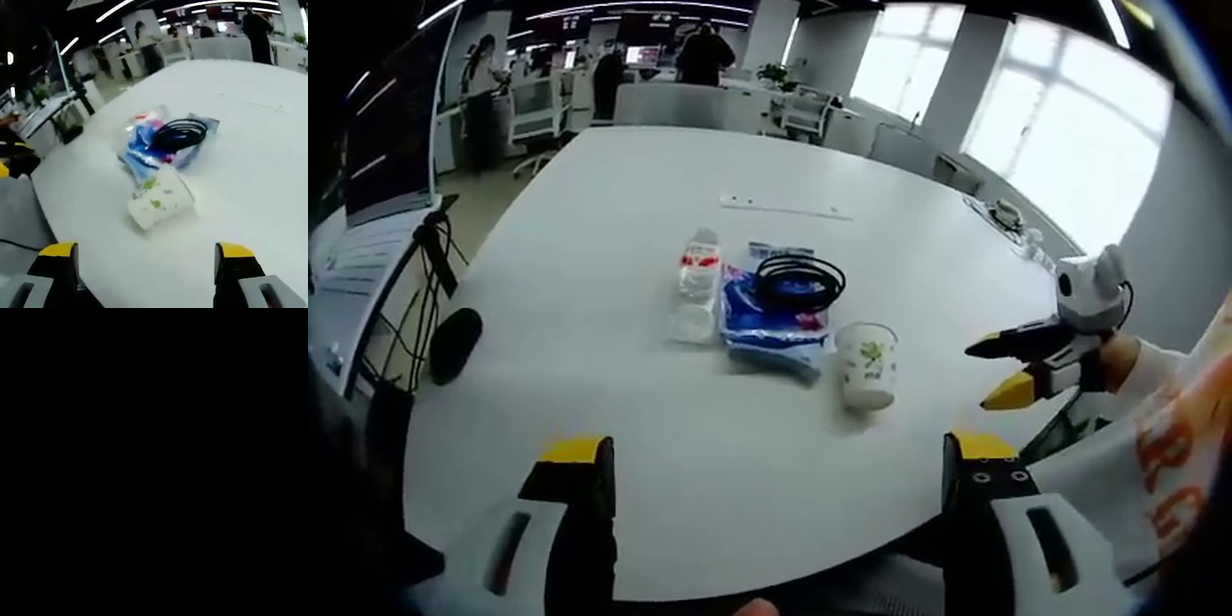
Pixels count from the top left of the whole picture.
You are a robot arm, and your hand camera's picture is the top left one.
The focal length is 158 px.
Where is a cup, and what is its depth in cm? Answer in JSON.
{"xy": [158, 199], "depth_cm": 19.8}
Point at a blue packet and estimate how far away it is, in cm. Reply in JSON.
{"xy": [149, 152], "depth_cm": 31.5}
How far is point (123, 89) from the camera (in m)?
3.461
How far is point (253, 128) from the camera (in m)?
0.280
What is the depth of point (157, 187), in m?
0.203
